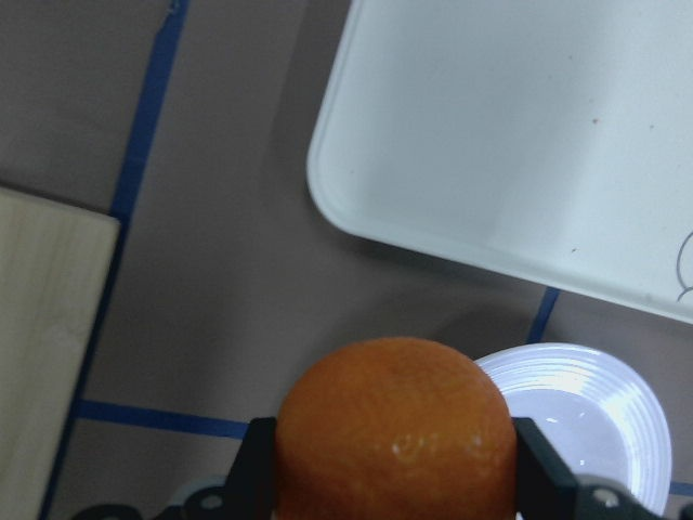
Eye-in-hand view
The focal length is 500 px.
**Any idea how far the orange at <394, 429> is from the plate at <586, 405>, in mm? Answer in a sentence.**
I get 222 mm.

**Looking at this photo, what's the depth of the orange at <394, 429>, in mm? Tell me briefly.**
About 121 mm.

**please estimate depth for the plate at <586, 405>
(in mm) Tell me briefly.**
Approximately 296 mm.

**Estimate the camera's range to pixel <395, 355>. (in mm) Tell me briefly.**
Looks like 139 mm.

**Give me the depth of pixel <561, 25>. (in mm) Tell me briefly.**
Roughly 266 mm.

**How far does pixel <509, 111> sit from pixel <53, 375>, in mm? Answer in a sentence.**
They're about 262 mm apart.

